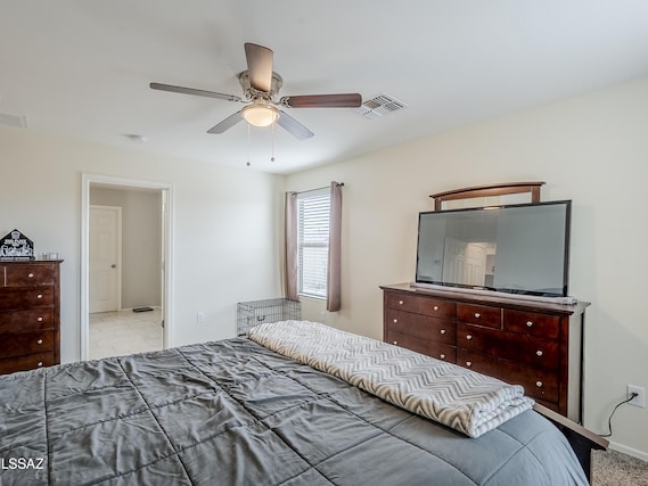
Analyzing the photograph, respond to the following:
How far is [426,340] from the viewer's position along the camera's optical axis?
280cm

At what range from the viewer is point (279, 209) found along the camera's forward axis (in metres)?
5.09

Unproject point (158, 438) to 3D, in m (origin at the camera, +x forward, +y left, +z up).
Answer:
(1.07, 0.54, -0.64)

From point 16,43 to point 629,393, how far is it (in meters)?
4.29

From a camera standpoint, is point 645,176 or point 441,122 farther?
point 441,122

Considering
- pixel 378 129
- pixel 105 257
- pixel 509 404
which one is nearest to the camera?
pixel 509 404

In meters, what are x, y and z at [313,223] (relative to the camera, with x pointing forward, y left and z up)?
(4.75, 0.16, 0.28)

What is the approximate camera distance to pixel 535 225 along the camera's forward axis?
8.15 feet

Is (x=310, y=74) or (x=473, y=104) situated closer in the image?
(x=310, y=74)

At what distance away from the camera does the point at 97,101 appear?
2.48 metres

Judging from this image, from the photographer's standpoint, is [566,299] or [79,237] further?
[79,237]

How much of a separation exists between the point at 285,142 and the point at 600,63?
2.51m

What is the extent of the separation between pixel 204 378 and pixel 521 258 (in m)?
2.30

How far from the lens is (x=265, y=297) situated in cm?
498

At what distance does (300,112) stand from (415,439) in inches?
94.3

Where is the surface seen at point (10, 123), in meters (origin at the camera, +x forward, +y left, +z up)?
(2.90, 2.84, 1.08)

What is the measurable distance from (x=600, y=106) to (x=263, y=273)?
13.2ft

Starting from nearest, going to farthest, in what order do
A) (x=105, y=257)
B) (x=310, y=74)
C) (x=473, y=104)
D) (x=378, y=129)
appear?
1. (x=310, y=74)
2. (x=473, y=104)
3. (x=378, y=129)
4. (x=105, y=257)

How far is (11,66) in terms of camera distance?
1.98m

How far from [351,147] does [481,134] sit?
4.24ft

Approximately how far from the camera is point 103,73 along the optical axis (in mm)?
2075

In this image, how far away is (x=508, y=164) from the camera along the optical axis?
2.85 m

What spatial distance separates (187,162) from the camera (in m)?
4.17
